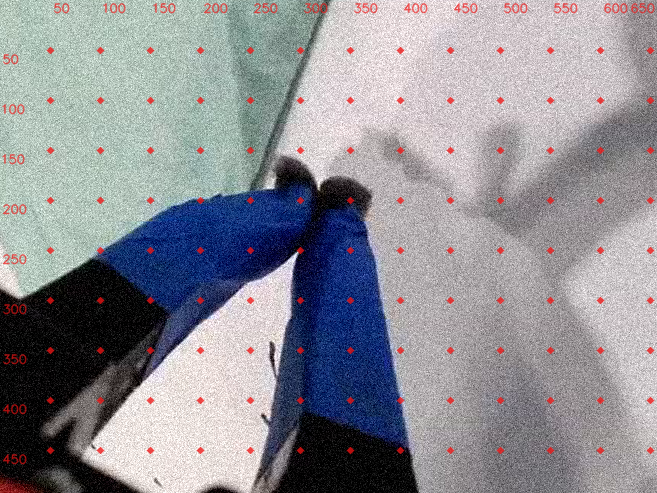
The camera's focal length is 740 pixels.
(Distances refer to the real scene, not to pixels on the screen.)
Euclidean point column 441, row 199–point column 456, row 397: 5.3 centimeters
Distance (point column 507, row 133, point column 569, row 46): 2.3 centimeters
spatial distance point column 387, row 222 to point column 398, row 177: 1.3 centimeters
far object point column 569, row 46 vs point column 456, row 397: point column 456, row 397
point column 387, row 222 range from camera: 20.6 centimeters
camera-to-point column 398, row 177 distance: 20.1 centimeters
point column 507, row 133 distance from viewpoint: 17.9 centimeters
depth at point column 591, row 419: 17.6 centimeters
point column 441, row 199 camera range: 19.4 centimeters
